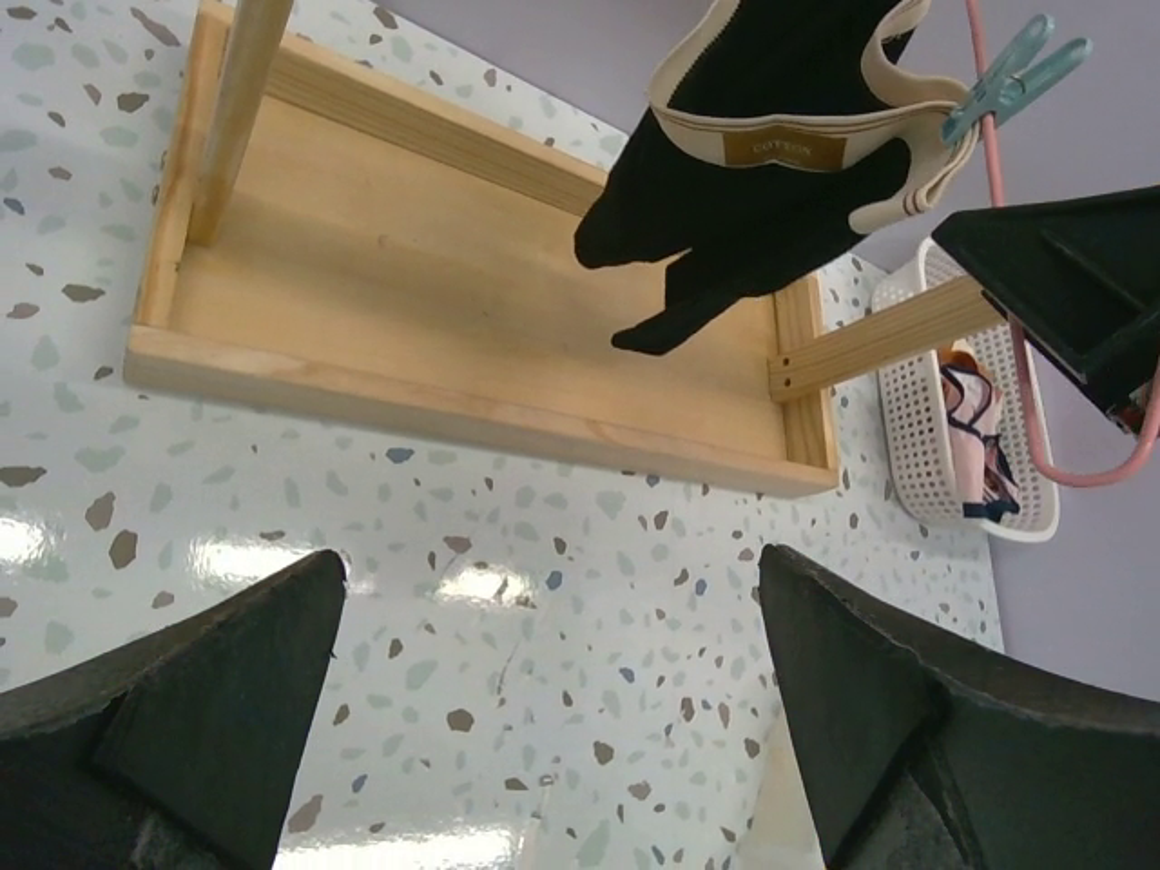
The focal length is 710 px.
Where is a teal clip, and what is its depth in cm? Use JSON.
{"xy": [1012, 82], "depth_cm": 27.6}
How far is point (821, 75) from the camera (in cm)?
31.1
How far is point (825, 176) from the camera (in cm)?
34.1
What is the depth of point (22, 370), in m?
0.371
